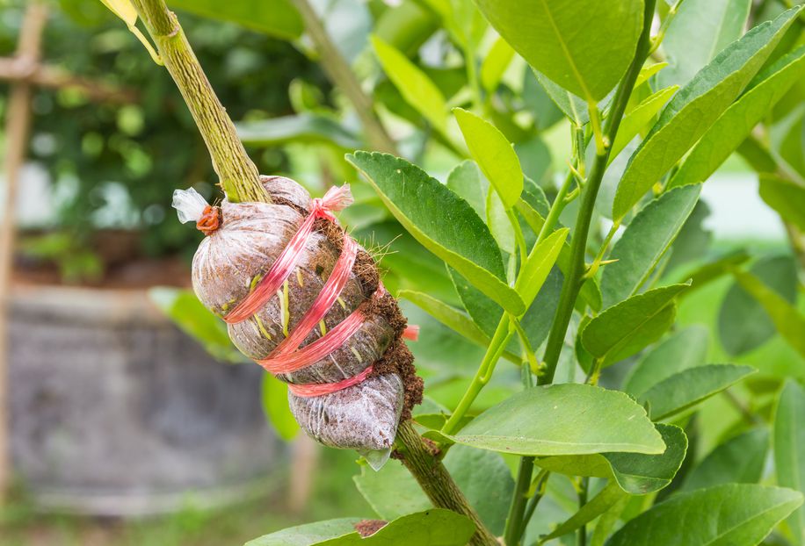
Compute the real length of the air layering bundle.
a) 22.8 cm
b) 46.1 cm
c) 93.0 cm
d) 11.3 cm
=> d) 11.3 cm
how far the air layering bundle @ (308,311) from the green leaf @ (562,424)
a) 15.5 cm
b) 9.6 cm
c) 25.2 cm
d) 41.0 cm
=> b) 9.6 cm
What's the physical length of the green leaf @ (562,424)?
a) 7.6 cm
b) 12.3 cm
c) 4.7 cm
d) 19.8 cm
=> a) 7.6 cm
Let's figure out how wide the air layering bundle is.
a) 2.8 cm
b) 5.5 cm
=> b) 5.5 cm
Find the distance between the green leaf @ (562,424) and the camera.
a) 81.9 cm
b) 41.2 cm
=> b) 41.2 cm
